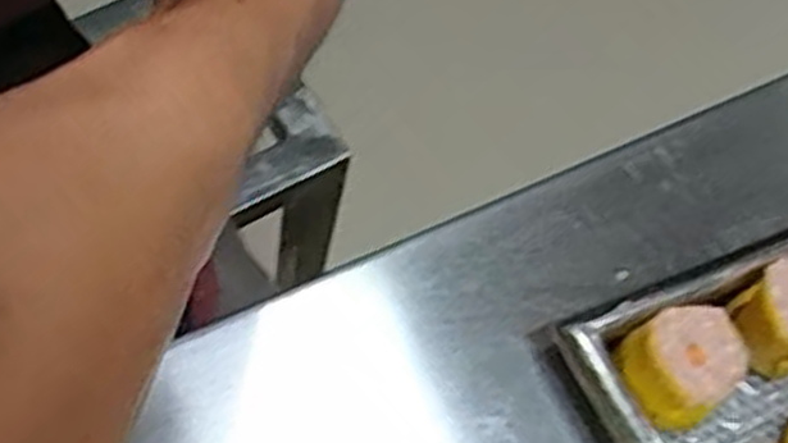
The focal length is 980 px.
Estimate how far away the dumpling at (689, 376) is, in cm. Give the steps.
Edge pixels: (632, 397), (737, 329)
Real size: about 4.2 cm
Size in the image = sqrt((737 - 632)^2 + (397 - 329)^2) = 125 px
Depth = focal length * real size / size in the image = 980 * 4.2 / 125 = 32.9 cm
